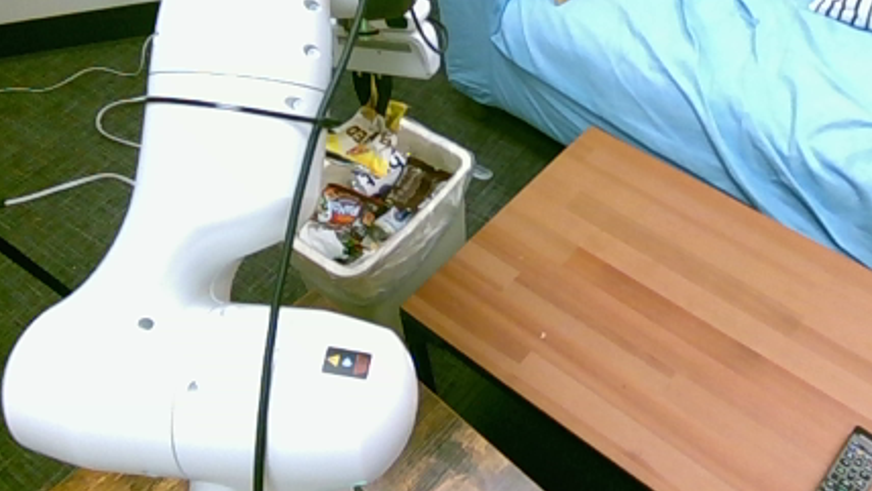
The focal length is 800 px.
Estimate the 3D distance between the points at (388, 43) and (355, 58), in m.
0.059
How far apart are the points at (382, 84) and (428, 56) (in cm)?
10.1
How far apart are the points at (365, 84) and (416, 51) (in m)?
0.111
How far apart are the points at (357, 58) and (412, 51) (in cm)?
8.8
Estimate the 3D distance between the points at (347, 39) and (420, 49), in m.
0.114
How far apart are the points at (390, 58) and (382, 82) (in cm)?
5.0
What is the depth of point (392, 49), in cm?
113.2
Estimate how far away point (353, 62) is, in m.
1.157
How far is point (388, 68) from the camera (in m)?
1.148
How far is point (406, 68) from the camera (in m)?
1.140
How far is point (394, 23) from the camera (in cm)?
108.8
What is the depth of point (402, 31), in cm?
109.1
